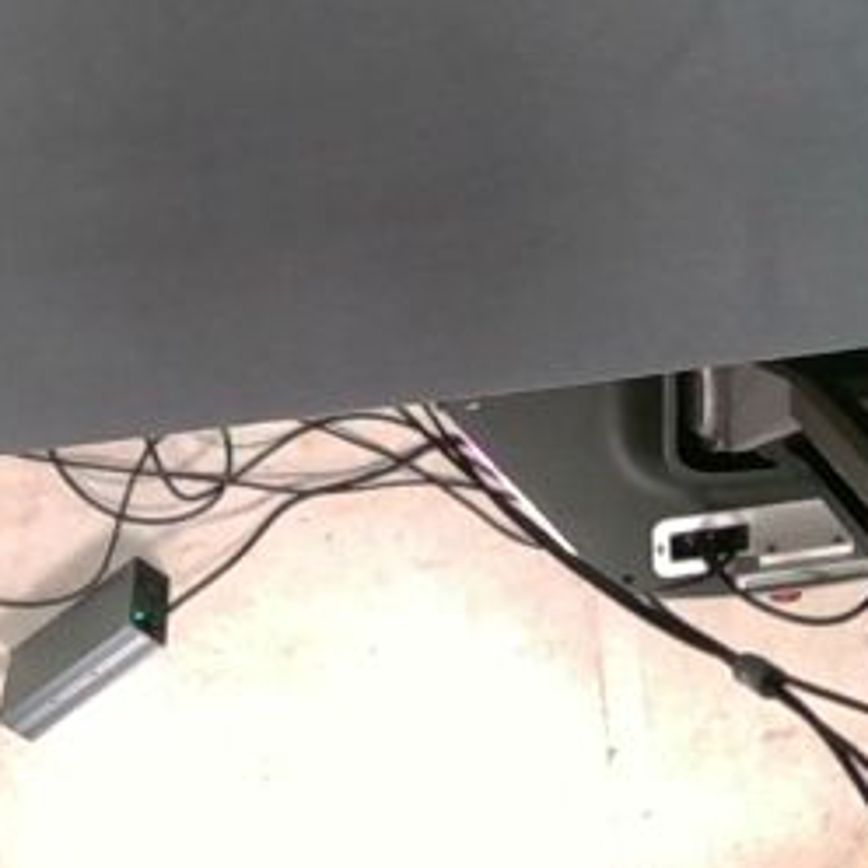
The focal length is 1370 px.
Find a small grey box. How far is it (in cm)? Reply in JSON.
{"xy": [113, 628], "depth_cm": 139.4}
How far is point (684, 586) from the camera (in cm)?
104.3
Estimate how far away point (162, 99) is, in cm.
21.0
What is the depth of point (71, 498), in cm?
142.1
